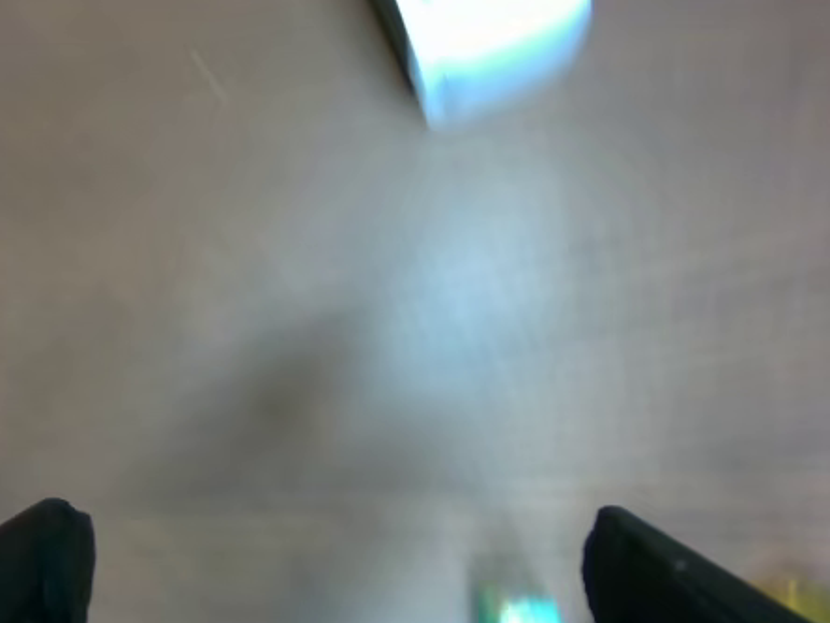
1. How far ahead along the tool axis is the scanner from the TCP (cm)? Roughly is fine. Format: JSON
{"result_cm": 23}
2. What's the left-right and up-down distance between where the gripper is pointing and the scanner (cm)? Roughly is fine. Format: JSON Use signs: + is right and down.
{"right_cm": 7, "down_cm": -7}
